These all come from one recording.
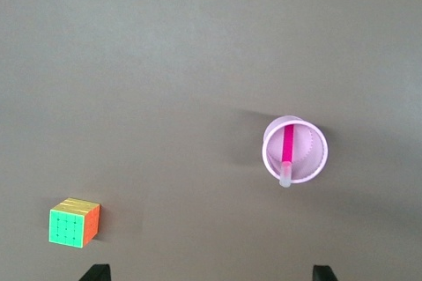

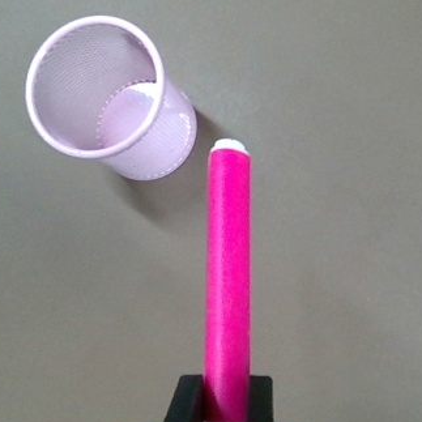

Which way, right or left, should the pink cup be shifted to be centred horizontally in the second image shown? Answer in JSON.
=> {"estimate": "right"}
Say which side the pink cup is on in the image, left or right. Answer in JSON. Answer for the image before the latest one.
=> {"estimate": "right"}
